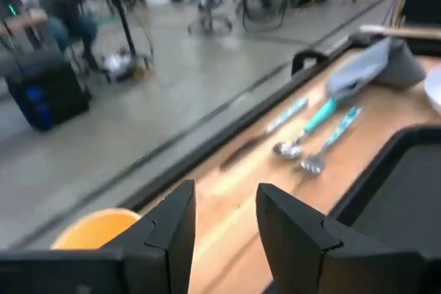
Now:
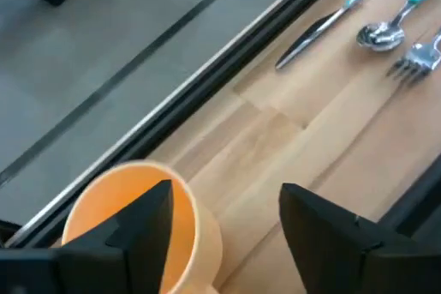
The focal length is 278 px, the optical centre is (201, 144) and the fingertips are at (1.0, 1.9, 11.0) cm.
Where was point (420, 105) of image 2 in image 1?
[315, 191]
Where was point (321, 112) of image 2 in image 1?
[250, 197]
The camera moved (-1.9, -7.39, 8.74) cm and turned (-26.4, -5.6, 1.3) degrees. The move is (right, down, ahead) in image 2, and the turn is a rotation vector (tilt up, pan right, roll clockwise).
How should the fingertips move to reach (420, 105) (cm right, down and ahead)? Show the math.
In image 1: (315, 191)
Lens distortion: small
With the camera's turn undone = (315, 191) rotated by (26.4, 5.6, -1.3) degrees = (353, 56)
Shift in x = 353 - 420 = -67 px
Pixels from centre = 353 - 201 = 152 px
Depth = (focal length * move right - pixels from centre * move ahead) / shift = (278 * (-1.9) - 152 * 8.74) / (-67) = (-528.2 - 1328.48) / (-67) = -1856.68 / (-67) = 27.7 cm
Right of the camera ≈ 22.1 cm
Down from the camera ≈ -4.0 cm
From the fingertips = (right, down, depth) - fingertips = (22.1, -4.0, 27.7) - (1.0, 1.9, 11.0) = (21.1, -5.9, 16.7) cm
Between the fingers? no
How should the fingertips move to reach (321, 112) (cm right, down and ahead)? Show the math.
In image 1: (250, 197)
Lens distortion: small
With the camera's turn undone = (250, 197) rotated by (26.4, 5.6, -1.3) degrees = (280, 64)
Shift in y = 64 - 112 = -48 px
Pixels from centre = 64 - 144 = -80 px
Depth = (focal length * move down - pixels from centre * move ahead) / shift = (278 * (-7.39) - (-80) * 8.74) / (-48) = (-2054.42 - (-699.2)) / (-48) = -1355.22 / (-48) = 28.2 cm
Right of the camera = (x - centre x) * depth / focal length = (321 - 201) * 28.2 / 278 = 12.2 cm
Down from the camera = (y - centre y) * depth / focal length = (112 - 144) * 28.2 / 278 = -3.2 cm
From the fingertips = (right, down, depth) - fingertips = (12.2, -3.2, 28.2) - (1.0, 1.9, 11.0) = (11.2, -5.1, 17.2) cm
Between the fingers? no
